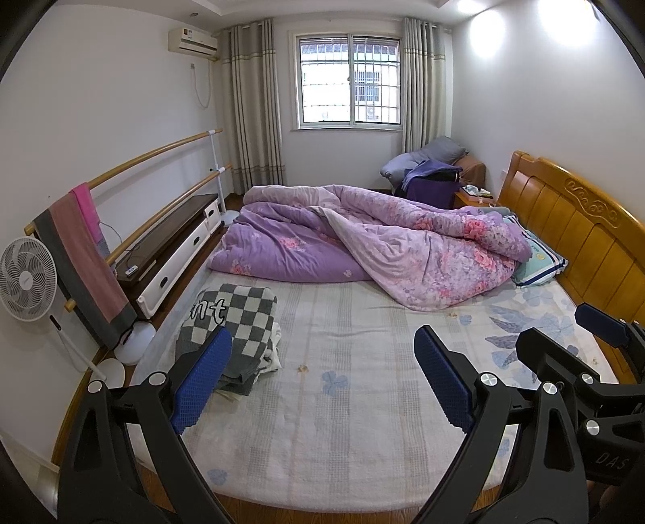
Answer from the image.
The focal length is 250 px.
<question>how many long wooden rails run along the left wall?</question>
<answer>two rails</answer>
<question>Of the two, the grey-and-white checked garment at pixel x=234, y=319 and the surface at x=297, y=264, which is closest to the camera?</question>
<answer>The grey-and-white checked garment at pixel x=234, y=319</answer>
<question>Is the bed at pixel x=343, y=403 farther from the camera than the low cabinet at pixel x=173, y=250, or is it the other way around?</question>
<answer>The low cabinet</answer>
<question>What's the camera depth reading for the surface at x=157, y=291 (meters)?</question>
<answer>1.52 m</answer>
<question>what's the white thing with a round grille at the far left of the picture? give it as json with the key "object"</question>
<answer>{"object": "fan"}</answer>
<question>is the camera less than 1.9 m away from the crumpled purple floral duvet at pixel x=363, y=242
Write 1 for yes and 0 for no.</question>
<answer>1</answer>
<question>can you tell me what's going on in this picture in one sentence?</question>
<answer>a bedroom with a big unmade bed, a crumpled floral duvet and some folded clothing on it, seen past the dark arms of a gripper with blue pads.</answer>
